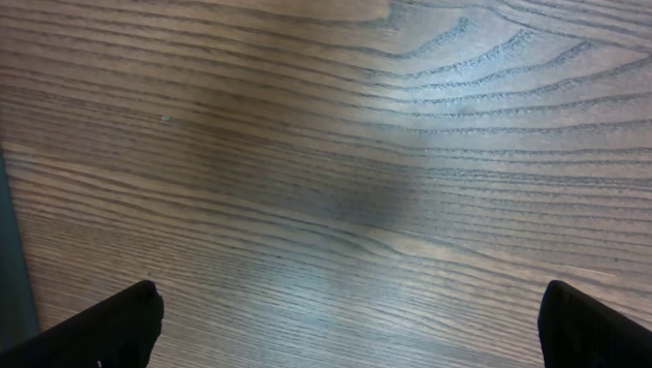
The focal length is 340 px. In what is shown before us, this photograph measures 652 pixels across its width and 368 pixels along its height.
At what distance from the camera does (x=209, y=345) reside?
0.238 meters

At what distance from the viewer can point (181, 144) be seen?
199mm

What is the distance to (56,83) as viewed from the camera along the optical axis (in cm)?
19.5

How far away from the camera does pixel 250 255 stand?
0.705 feet

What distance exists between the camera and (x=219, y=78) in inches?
7.32

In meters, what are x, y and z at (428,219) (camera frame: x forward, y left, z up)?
(0.197, -0.061, -0.021)

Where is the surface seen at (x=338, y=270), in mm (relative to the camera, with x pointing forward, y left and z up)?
(212, -8, -54)

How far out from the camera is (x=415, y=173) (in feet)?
0.625

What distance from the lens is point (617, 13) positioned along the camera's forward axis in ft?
0.524

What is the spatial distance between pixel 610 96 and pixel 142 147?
260mm

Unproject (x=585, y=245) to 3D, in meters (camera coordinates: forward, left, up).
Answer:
(0.193, -0.152, -0.036)

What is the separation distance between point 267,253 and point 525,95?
173 millimetres

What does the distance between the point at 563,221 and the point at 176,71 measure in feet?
0.774

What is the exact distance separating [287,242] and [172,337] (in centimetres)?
11.7

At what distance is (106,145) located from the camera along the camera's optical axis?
0.203 m

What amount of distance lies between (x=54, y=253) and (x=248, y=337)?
14.4cm

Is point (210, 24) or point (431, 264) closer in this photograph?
point (210, 24)

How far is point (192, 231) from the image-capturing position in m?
0.214

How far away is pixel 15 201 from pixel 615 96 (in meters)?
0.361

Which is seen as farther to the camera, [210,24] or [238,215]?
[238,215]
